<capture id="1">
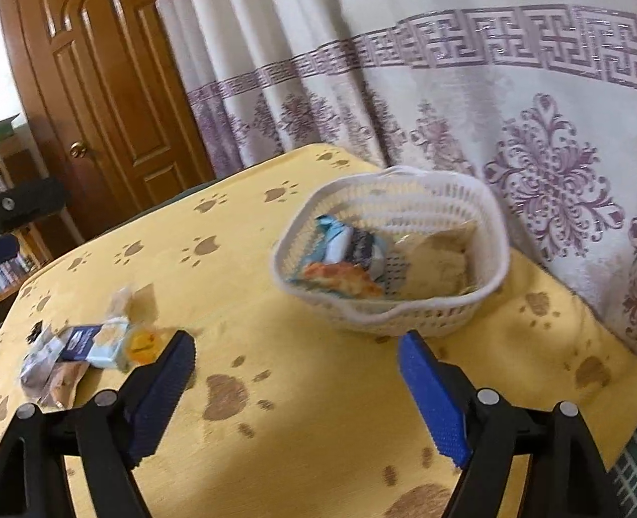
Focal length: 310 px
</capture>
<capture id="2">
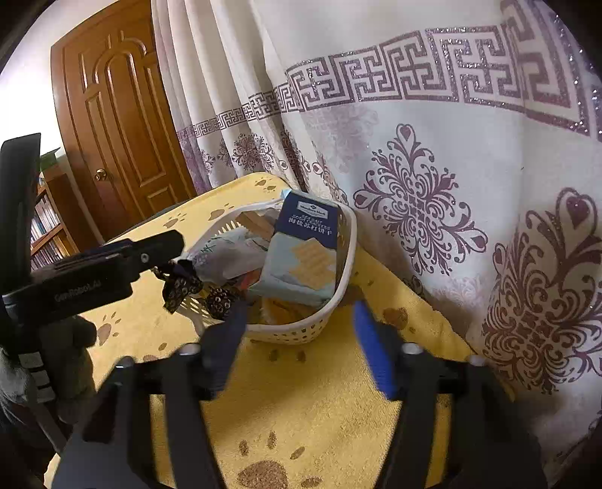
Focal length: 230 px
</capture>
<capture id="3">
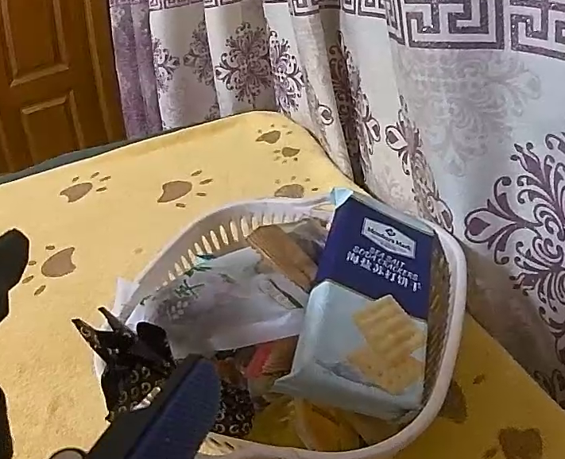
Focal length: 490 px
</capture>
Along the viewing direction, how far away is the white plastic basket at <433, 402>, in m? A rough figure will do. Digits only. 0.17
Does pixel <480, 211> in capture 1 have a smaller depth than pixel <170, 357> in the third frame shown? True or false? False.
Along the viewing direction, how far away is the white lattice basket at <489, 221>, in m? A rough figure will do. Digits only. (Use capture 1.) 0.22
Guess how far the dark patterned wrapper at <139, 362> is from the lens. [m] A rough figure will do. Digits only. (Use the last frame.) 0.17
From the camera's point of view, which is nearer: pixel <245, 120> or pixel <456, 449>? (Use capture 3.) pixel <456, 449>
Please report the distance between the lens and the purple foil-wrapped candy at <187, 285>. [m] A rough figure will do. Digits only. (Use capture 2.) 0.15
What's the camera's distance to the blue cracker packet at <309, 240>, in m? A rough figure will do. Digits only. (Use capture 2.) 0.19
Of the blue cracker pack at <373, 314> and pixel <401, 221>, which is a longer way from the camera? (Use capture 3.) pixel <401, 221>
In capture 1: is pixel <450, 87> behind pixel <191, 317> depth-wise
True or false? False.
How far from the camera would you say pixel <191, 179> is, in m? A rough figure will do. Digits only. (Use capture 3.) 0.51
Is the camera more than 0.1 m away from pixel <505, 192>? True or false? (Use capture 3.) True.
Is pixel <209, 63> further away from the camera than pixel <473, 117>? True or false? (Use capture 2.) True.
